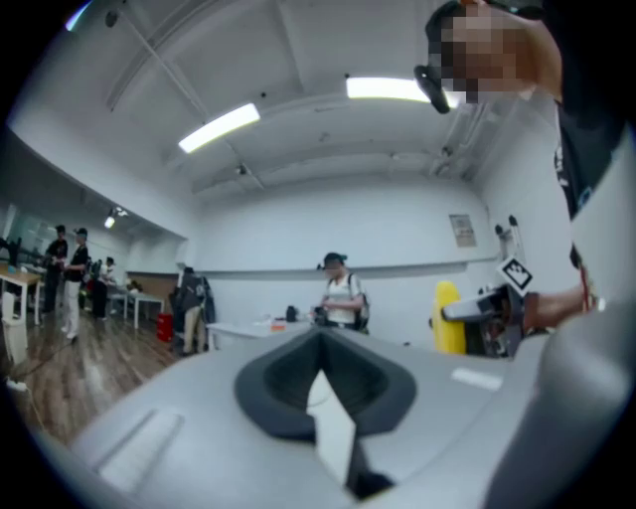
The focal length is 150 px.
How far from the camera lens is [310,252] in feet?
7.07

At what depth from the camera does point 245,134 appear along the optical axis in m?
1.79

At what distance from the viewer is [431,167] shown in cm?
189.1

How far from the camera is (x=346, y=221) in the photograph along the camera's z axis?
2181 mm

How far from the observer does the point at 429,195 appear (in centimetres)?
205.9

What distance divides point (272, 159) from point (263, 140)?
349 millimetres

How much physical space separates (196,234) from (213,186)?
3.567 ft

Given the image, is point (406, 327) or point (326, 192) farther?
point (326, 192)

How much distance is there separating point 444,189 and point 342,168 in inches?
72.21

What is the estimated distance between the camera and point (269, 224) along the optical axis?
2.40 metres

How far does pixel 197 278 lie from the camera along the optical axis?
79.77 inches

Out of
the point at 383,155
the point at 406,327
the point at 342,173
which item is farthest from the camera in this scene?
the point at 342,173

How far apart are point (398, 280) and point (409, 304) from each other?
1.200 feet

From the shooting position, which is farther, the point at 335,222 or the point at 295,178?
the point at 295,178

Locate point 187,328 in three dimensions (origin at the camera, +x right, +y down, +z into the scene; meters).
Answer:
(-1.976, 1.114, 1.673)

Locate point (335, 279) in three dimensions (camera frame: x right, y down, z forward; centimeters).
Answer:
(16.6, 26.9, 155.3)

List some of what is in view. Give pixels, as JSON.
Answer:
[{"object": "corn cob", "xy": [450, 338]}]

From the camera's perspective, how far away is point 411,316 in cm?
177.6
